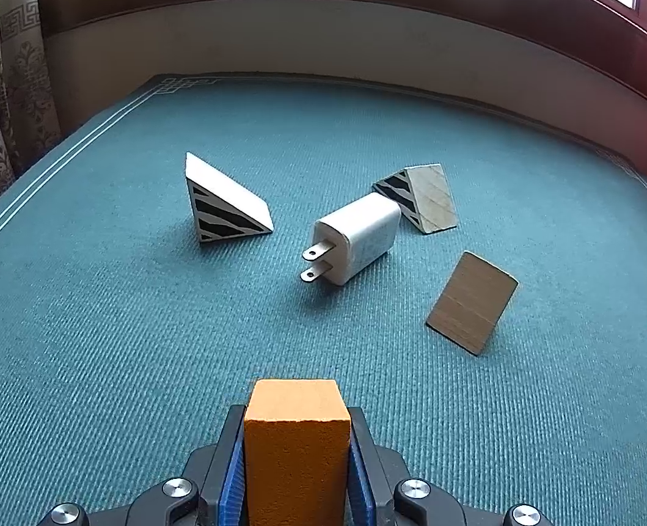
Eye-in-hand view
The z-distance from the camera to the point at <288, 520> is 92 millimetres.
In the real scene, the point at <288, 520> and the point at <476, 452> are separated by 75 millimetres, point to point.
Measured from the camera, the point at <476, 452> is 121 millimetres away.
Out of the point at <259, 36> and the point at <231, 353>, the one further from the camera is the point at <259, 36>.
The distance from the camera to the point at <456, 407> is 135 millimetres.
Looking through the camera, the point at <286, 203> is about 231 millimetres away.
